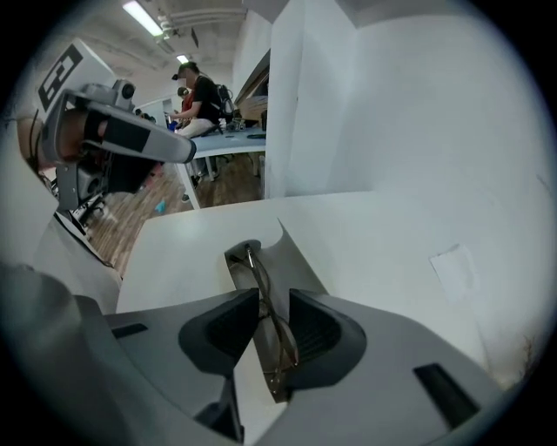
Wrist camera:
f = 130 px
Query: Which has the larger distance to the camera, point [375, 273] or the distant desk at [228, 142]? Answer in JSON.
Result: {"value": "distant desk at [228, 142]"}
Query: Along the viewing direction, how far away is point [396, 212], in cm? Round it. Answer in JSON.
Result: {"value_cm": 29}
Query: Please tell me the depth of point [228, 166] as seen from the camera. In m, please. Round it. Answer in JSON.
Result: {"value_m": 2.23}
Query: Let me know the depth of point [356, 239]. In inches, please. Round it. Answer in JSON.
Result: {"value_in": 9}
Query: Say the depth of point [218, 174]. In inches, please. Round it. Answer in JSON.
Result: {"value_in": 78}
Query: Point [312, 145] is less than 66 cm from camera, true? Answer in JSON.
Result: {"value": true}
